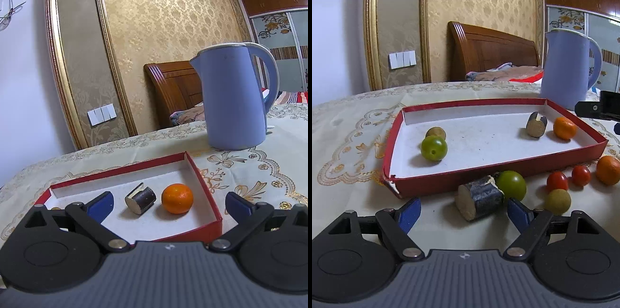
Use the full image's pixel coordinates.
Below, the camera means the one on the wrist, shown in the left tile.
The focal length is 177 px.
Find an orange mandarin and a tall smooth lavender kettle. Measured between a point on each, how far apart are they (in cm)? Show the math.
Orange mandarin: pixel (177, 198), depth ≈ 22.2 cm
Tall smooth lavender kettle: pixel (233, 99), depth ≈ 34.1 cm
Offset across the image ≈ 20.9 cm
Depth offset = 34.1 − 22.2 = 11.9 cm
Total distance = √(offset across the image² + depth offset²) = √(20.9² + 11.9²) = 24.1 cm
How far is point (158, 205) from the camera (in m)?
0.258
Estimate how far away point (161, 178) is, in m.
0.326
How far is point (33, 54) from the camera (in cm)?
71.5
